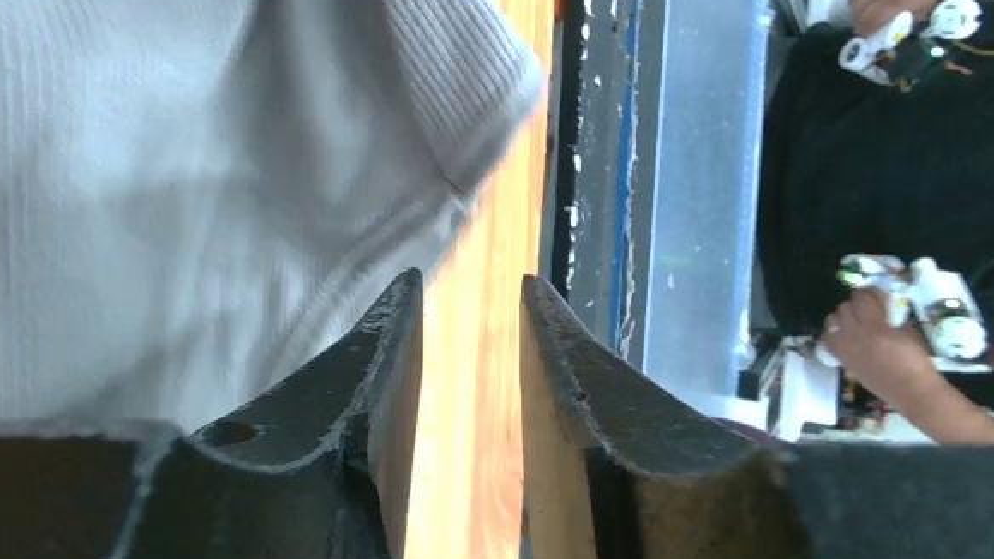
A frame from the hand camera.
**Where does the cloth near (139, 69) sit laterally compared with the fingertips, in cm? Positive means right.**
-5.9

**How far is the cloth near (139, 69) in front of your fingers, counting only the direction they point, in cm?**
2.1

